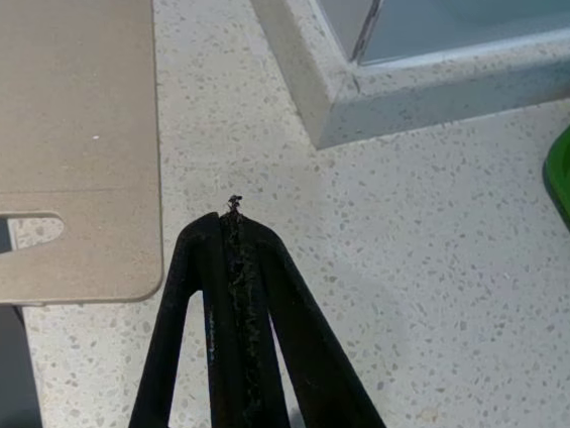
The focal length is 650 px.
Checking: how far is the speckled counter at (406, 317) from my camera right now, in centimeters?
32.7

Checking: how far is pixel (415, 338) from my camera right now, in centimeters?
32.2

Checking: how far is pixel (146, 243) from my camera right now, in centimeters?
31.9

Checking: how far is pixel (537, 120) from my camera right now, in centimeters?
40.7

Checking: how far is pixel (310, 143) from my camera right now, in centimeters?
37.0

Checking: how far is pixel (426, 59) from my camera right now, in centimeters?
35.9

